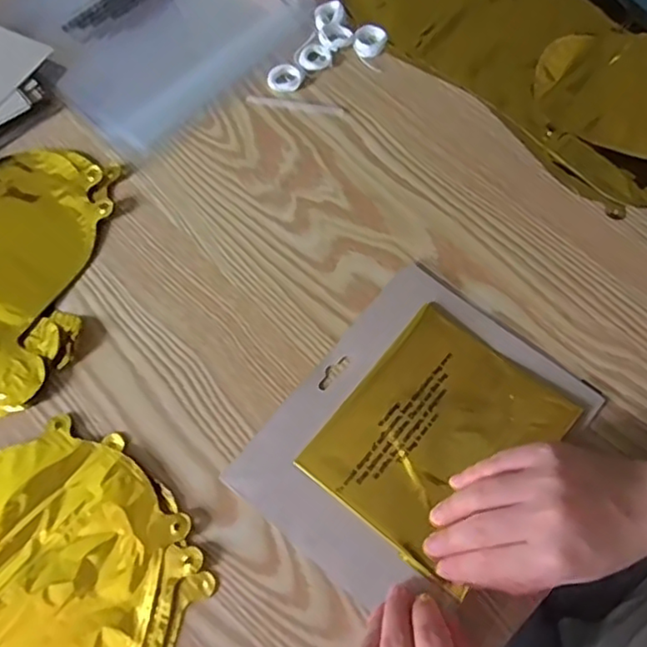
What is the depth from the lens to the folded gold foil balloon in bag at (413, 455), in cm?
40.0
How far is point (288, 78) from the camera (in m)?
0.51
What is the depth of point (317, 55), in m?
0.52
